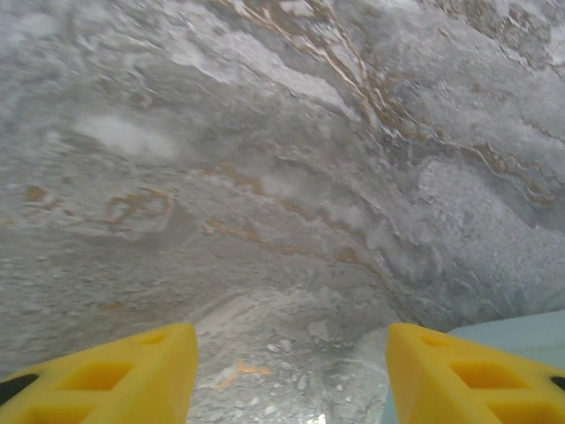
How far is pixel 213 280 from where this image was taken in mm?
127

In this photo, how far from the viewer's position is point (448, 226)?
0.185m

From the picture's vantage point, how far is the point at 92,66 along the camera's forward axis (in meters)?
0.117

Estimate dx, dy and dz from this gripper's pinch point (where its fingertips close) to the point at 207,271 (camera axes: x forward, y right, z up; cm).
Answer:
(3.4, -3.0, 1.3)

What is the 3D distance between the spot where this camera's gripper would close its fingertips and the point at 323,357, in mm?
58

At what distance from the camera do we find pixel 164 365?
7.2cm

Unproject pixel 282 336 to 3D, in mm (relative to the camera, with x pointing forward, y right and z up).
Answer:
(136, -2, -49)

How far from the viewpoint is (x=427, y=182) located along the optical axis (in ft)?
0.595

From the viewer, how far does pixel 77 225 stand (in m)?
0.110

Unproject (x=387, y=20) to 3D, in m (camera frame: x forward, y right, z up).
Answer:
(0.182, 0.053, 0.102)

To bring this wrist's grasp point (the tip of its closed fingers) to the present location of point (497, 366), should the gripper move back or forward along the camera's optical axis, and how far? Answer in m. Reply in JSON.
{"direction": "back", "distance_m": 0.025}

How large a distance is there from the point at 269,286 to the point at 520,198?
0.582ft

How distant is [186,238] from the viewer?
12.5 centimetres

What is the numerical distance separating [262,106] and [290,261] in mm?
65

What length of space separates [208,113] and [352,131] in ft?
0.223

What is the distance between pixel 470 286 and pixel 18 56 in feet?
0.722

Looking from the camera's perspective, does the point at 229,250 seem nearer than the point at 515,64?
Yes

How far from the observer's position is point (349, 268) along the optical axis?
0.154 metres

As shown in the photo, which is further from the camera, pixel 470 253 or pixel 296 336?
pixel 470 253

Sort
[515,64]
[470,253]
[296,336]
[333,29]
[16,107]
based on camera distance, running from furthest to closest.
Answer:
[515,64] → [470,253] → [333,29] → [296,336] → [16,107]

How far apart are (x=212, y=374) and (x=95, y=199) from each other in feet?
0.238

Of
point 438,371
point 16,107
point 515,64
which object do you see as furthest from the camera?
point 515,64

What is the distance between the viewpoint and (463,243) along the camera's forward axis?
0.619 feet

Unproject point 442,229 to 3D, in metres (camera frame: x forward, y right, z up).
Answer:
(0.183, 0.082, -0.009)

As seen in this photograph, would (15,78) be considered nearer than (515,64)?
Yes

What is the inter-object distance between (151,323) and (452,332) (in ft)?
0.480

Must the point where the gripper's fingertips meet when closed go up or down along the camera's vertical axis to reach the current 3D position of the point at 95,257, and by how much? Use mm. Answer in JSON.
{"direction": "up", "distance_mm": 20}
